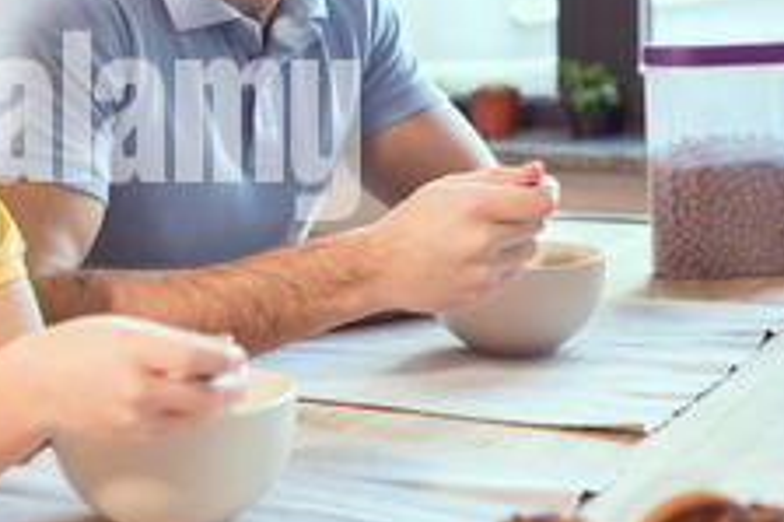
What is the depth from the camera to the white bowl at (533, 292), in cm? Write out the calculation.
Opposite edges: (469, 350), (603, 253)
Physical size parallel to the image plane ≈ 13.0 cm
Apparent size = √((603 − 469)² + (350 − 253)²) = 165 px
Focal length ≈ 1650 px
Distance = focal length × physical size / apparent size = 1650 × 13.0 / 165 = 130.0 cm
